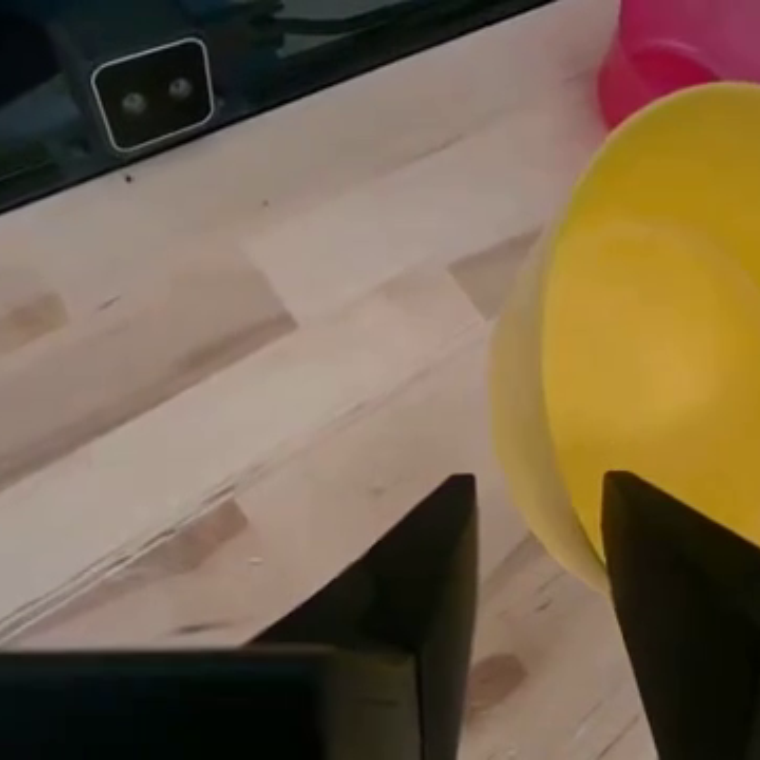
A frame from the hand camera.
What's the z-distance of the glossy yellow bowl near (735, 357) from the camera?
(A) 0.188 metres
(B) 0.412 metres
A
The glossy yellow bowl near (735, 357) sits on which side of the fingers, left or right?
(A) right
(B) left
A
